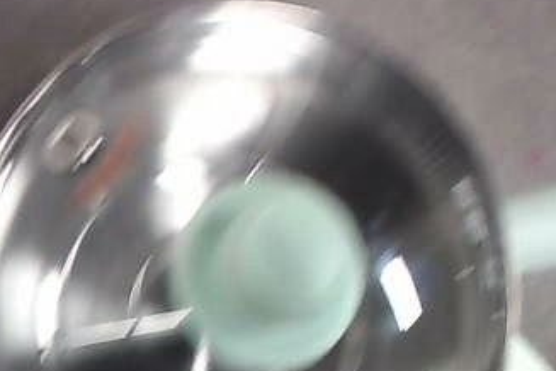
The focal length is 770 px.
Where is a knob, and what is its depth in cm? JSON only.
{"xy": [269, 276], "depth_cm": 17.4}
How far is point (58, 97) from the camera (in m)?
0.209
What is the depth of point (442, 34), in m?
0.408
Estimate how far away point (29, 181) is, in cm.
21.1
